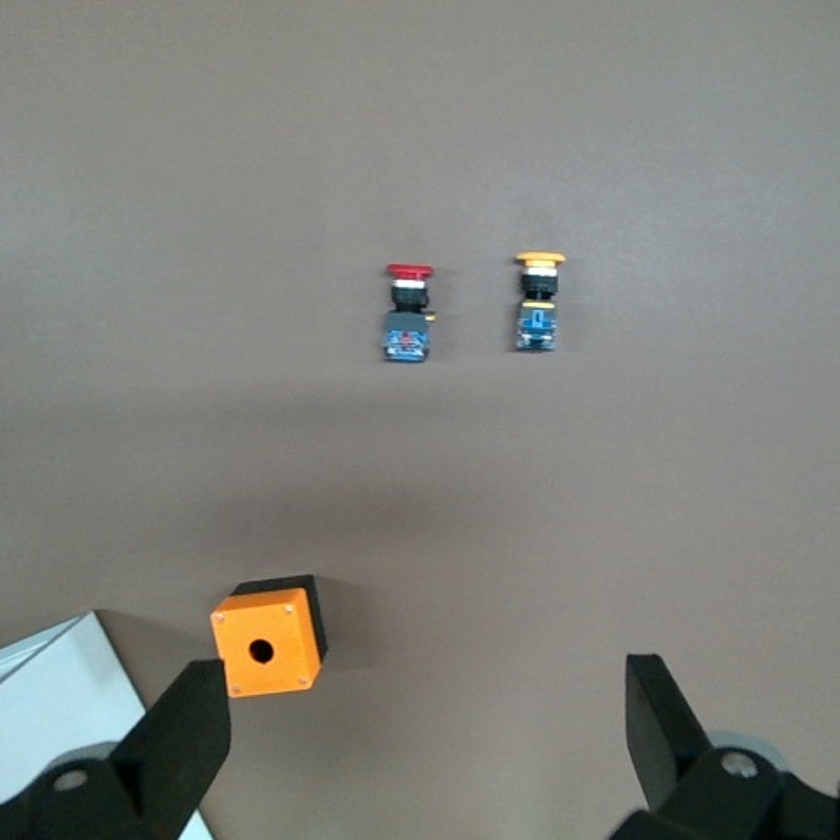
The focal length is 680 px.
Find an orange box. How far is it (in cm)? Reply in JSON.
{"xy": [270, 639], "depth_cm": 55.4}
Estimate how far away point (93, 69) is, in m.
0.548
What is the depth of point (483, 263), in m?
0.563
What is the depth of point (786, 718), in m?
0.621
